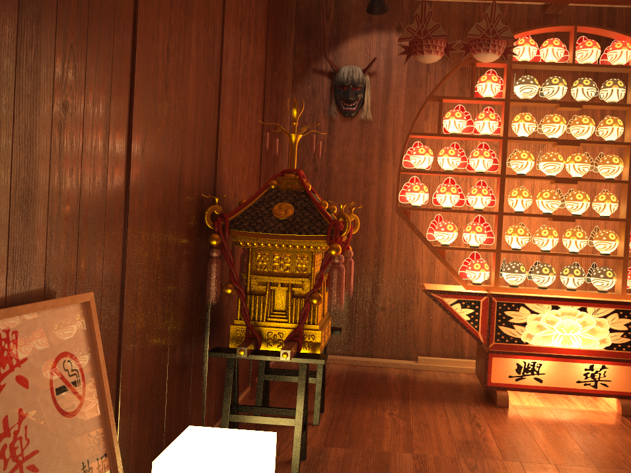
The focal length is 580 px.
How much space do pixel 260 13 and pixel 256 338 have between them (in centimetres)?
176

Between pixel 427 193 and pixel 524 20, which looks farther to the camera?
pixel 524 20

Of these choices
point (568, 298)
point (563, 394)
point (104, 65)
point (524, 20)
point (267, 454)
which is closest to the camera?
point (104, 65)

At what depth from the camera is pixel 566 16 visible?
12.6 ft

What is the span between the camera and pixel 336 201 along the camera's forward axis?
4.09 metres

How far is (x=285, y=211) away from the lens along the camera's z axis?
2444mm

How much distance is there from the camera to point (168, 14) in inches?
77.0

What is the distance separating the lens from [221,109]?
2.54m

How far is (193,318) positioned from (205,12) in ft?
3.91

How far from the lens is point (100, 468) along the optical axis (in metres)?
1.38

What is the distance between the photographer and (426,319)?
403 cm

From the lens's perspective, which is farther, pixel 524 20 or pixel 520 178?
pixel 524 20

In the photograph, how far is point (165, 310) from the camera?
2081 millimetres

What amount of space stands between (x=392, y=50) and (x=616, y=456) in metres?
2.84

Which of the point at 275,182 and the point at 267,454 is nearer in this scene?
the point at 267,454

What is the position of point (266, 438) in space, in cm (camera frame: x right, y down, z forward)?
(-15, 61, 180)

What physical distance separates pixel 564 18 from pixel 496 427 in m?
2.75

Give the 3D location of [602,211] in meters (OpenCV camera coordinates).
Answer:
(1.66, -0.14, 3.27)

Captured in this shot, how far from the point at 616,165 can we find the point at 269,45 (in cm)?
210

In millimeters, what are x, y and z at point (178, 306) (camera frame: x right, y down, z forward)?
(-502, 258, 2197)

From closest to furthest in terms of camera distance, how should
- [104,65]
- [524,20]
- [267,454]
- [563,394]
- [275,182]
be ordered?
[104,65], [267,454], [275,182], [563,394], [524,20]

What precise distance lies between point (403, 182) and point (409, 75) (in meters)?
0.74

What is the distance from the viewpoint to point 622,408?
3.09 m
